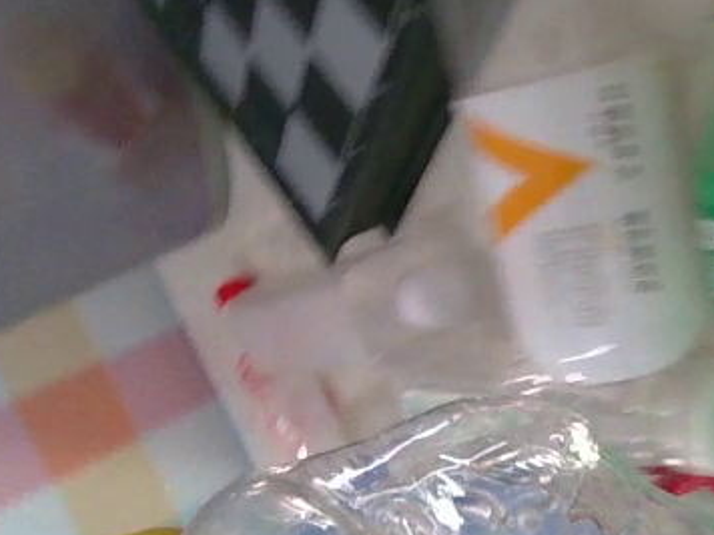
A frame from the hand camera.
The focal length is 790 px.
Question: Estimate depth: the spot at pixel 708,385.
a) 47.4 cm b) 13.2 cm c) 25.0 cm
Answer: c

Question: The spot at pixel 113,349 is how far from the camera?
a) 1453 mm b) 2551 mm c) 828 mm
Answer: c

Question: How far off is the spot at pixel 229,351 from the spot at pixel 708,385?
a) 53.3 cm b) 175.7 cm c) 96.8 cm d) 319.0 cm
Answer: a

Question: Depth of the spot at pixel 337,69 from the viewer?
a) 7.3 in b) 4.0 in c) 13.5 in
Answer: c

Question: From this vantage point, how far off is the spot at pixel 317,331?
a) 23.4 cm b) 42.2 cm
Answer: b

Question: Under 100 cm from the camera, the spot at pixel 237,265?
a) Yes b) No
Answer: a

